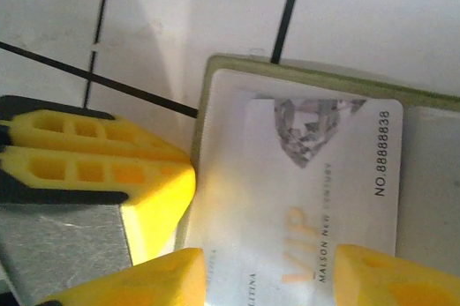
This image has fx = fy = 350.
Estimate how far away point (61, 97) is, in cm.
18.8
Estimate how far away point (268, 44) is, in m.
0.13
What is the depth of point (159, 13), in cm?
15.5
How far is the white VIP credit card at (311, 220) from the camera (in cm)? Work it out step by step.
True size ≈ 5.3 cm
Edges: (242, 218), (395, 224)
Size in the image = √((395 - 242)² + (224 - 218)²) = 153 px
Distance from the camera = focal length × true size / size in the image = 350 × 5.3 / 153 = 12.1 cm
